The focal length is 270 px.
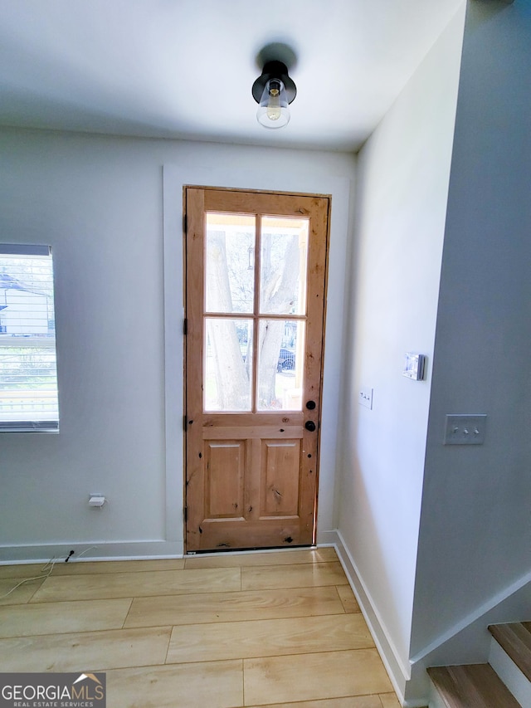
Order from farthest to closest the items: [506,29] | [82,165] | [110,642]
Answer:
[82,165] → [110,642] → [506,29]

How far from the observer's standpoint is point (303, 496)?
70.2 inches

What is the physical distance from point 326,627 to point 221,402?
1212 millimetres

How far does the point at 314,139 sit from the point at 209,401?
1.61 meters

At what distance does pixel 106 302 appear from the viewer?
5.22 ft

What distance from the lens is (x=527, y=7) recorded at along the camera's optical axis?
2.87 ft

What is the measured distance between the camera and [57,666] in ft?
3.69

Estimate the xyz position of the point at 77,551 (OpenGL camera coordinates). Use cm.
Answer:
(-114, -120, -167)

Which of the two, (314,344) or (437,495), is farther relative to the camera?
(314,344)

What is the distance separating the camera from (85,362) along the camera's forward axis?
1605mm

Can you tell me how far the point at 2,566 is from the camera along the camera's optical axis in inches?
63.2

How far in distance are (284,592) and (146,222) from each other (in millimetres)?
2183

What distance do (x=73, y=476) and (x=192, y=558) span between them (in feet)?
2.89

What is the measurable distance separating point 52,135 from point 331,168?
1.56 m

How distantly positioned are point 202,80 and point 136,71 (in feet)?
0.90

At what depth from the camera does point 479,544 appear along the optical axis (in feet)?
3.45

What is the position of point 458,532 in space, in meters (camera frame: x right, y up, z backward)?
(0.73, -0.67, -1.04)

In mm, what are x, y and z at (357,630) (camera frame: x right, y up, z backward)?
(433, -1306, -1296)

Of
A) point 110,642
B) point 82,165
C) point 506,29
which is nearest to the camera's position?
point 506,29

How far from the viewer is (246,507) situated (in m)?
1.75

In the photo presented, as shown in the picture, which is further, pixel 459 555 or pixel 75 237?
pixel 75 237

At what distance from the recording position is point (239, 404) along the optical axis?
1.69 meters
